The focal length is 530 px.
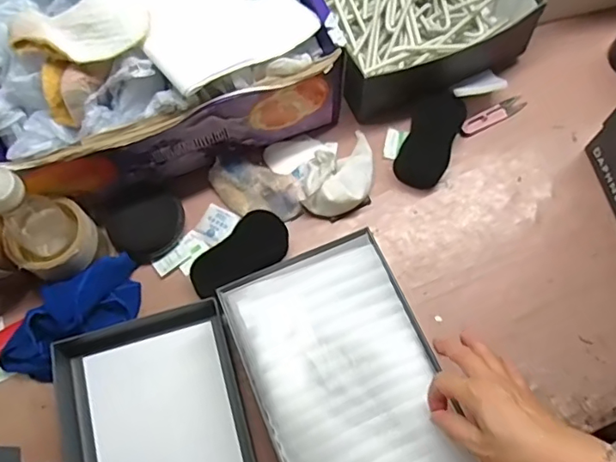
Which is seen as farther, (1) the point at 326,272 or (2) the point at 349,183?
(2) the point at 349,183

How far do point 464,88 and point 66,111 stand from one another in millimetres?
478

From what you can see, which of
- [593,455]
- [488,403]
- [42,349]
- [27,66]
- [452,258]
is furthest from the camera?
[452,258]

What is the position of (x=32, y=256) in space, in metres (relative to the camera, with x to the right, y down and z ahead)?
(-0.311, 0.029, 0.601)

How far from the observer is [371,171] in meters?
0.678

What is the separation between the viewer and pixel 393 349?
0.532 meters

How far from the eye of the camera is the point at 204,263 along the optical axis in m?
0.623

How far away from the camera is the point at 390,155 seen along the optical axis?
0.702m

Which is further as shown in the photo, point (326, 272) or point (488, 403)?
point (326, 272)

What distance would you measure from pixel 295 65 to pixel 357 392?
1.145 feet

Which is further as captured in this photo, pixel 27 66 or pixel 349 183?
pixel 349 183

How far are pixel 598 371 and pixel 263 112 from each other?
0.482m

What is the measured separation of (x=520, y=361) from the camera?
0.602m

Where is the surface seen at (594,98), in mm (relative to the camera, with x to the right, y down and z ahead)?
(382, -177, 708)

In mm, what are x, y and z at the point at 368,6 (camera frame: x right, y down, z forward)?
(82, -306, 724)

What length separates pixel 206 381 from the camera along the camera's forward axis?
0.598m

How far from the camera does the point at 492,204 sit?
677 mm

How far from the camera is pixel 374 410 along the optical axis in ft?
1.696

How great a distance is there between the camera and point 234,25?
0.580m

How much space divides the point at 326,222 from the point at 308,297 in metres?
0.152

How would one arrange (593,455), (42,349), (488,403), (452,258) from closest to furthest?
(593,455) < (488,403) < (42,349) < (452,258)

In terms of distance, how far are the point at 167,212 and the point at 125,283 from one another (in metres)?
0.098

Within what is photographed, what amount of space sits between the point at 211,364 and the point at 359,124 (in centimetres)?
36.6
